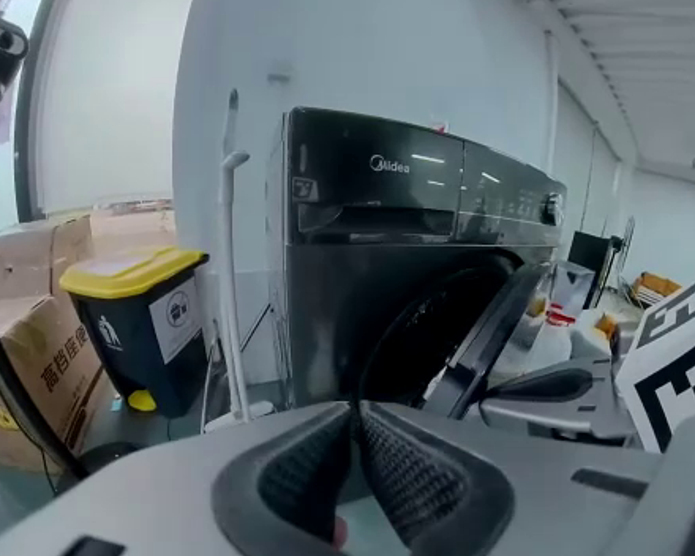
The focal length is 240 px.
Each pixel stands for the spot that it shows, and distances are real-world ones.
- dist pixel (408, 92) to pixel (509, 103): 89.0 centimeters
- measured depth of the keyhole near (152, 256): not in frame
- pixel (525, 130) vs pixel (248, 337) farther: pixel (525, 130)
